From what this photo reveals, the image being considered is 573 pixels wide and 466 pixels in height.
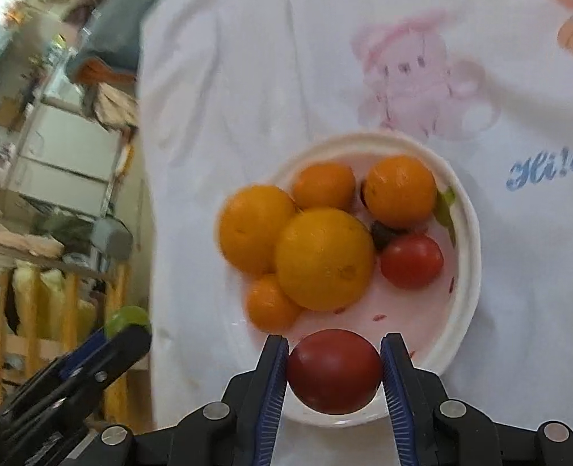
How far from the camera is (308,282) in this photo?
20.1 centimetres

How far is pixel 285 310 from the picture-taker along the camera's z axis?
8.95 inches

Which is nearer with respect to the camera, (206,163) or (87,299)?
(206,163)

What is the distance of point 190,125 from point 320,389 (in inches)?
14.33

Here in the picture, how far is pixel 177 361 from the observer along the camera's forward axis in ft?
0.99

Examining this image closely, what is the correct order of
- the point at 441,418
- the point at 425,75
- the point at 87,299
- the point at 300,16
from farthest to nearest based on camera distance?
the point at 87,299
the point at 300,16
the point at 425,75
the point at 441,418

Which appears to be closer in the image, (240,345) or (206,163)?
(240,345)

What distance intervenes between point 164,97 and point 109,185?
2.20 m

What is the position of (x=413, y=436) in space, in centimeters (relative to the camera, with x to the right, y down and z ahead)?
(2.8, 4.6, 6.6)

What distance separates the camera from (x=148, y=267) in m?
1.60

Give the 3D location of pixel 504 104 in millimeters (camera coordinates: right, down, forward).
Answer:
(130, -83, 175)

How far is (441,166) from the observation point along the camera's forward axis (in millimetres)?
184

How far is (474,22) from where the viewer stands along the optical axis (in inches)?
7.74

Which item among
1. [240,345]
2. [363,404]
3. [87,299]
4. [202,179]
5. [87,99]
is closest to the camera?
[363,404]

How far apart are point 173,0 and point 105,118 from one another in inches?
16.83

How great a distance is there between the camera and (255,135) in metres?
0.33

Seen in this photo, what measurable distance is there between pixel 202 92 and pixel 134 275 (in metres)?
1.52

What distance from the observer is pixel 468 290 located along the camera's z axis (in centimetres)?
15.6

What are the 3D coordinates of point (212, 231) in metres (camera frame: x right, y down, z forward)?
(-0.070, -0.002, 0.326)

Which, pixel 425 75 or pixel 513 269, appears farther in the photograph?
pixel 425 75

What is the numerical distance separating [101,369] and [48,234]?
2.30m

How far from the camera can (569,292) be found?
12.9 centimetres

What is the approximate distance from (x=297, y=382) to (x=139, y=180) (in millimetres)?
2121
